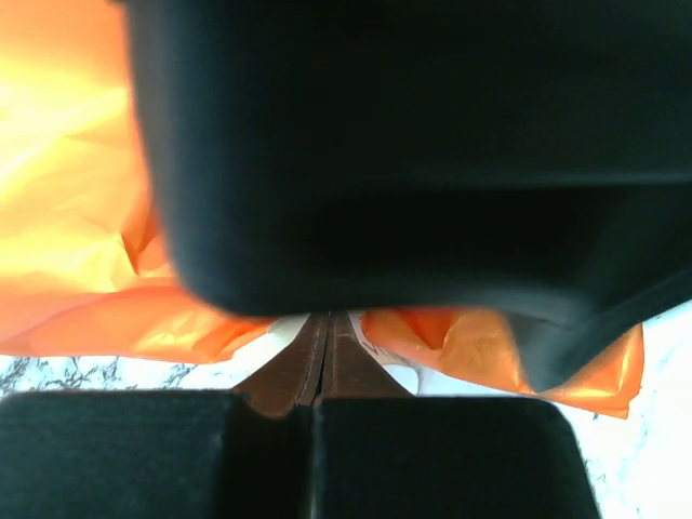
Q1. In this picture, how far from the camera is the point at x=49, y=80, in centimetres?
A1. Somewhere near 16.2 centimetres.

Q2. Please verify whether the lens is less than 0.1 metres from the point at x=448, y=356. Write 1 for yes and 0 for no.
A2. 0

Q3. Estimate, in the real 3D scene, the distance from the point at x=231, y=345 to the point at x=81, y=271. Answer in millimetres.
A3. Around 81 millimetres, point to point.

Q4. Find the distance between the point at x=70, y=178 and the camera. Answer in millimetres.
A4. Depth: 153 millimetres.

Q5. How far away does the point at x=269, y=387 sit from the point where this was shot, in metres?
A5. 0.081 metres or so.

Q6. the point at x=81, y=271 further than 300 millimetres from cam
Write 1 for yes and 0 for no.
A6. 0

